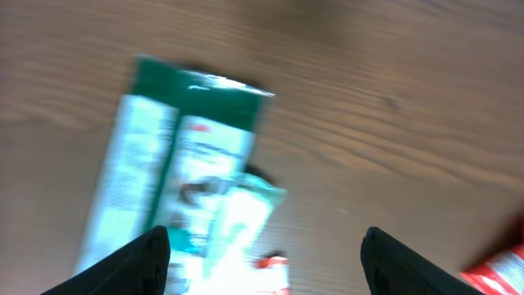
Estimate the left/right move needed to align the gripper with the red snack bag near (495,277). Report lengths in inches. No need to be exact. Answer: Laterally, the red snack bag near (495,277) lies away from the gripper tips by 11 inches to the right.
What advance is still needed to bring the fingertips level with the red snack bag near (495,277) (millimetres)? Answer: Ignoring sideways offset, the red snack bag near (495,277) is ahead of the fingertips along the approach axis by 146 millimetres.
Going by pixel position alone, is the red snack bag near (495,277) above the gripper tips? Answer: No.
